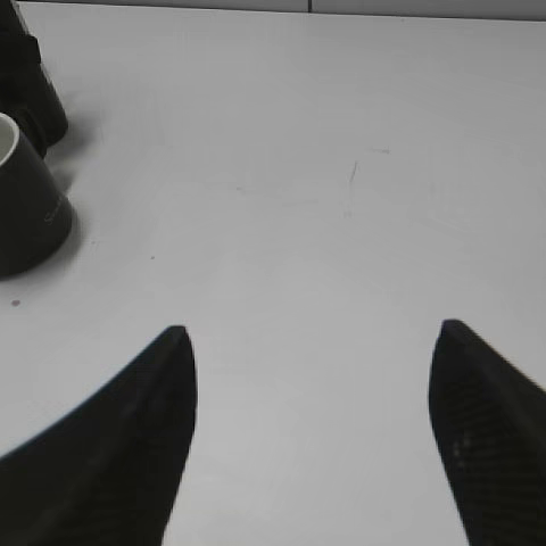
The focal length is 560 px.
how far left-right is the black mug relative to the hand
Left: 198 mm.
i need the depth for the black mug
Roughly 378 mm.
